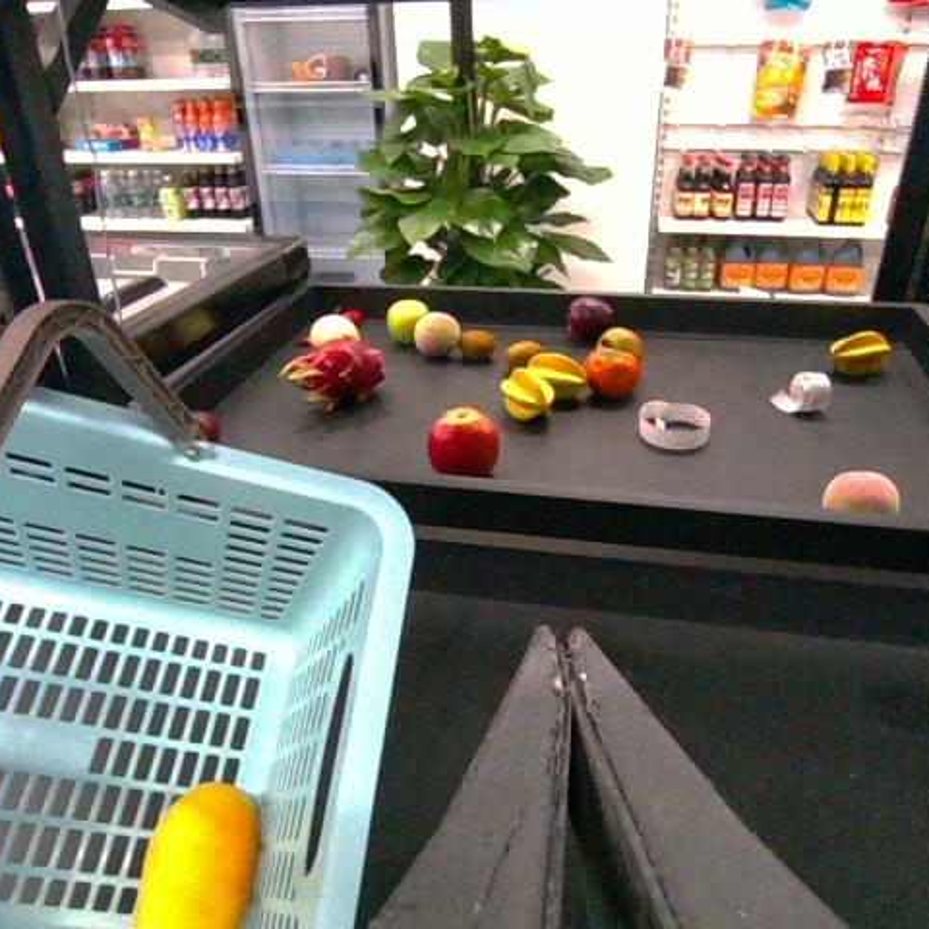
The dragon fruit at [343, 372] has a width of 9.4cm.
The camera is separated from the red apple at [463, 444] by 98.5cm.
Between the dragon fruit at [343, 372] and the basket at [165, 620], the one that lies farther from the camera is the dragon fruit.
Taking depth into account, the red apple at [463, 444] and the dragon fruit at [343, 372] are 28.5cm apart.
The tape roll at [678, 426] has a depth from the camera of 112.5cm.
